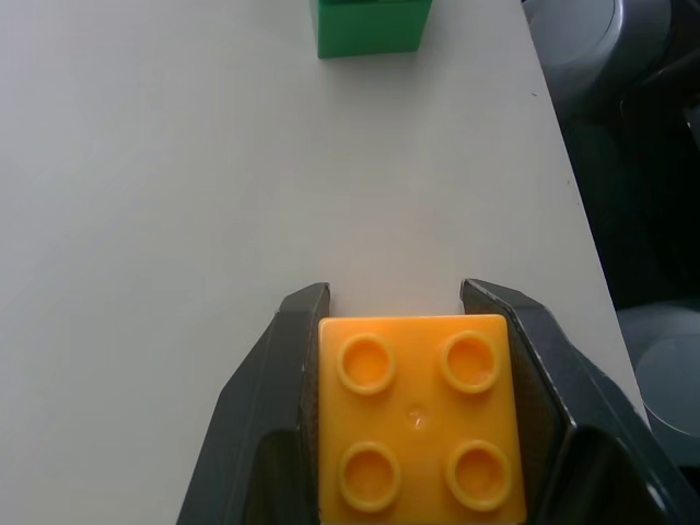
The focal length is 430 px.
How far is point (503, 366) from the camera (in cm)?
7.5
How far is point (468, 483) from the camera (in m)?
0.07
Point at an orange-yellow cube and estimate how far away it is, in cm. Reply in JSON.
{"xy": [419, 447], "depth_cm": 6.9}
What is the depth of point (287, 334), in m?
0.08
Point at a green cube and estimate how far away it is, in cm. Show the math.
Location: (351, 26)
Endpoints: (315, 28), (422, 28)
Span in pixels = 422 − 315 = 107 px
Physical span ≈ 3.0 cm
Depth = focal length × physical span / span in pixels = 430 × 3.0 / 107 = 12.1 cm
